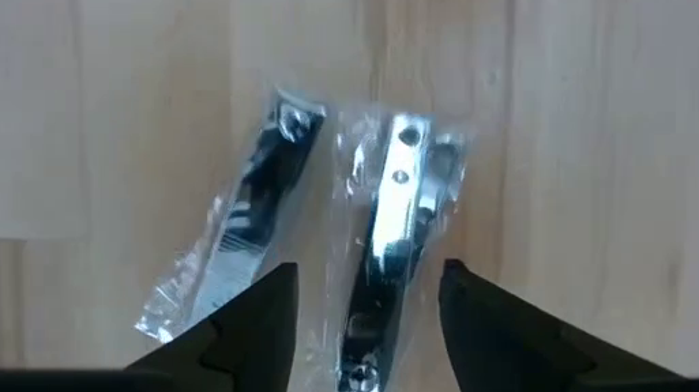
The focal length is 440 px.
Q: For this image, determine the depth of the shiny nail clipper at column 389, row 259. (Unit: centimetres)
A: around 12.6 centimeters
Q: Tell me if the spot at pixel column 224, row 68 is beyond 20 centimeters from the camera.
A: no
Q: Tell me the distance between the camera and the spot at pixel column 442, row 146. (Unit: centimetres)
A: around 12.6 centimeters
Q: What's the length of the vector from the shiny nail clipper at column 389, row 259 to the spot at pixel column 119, row 0 (centimetres)?
A: around 10.5 centimeters
Q: If I'm looking through this camera, how far away is the spot at pixel column 119, row 0 (centimetres)?
A: around 12.1 centimeters
Q: The spot at pixel column 305, row 319 is how far from the camera (centimetres)?
A: around 13.0 centimeters
Q: From the camera, how far is the spot at pixel column 414, row 203 (centimetres)?
A: around 12.5 centimeters
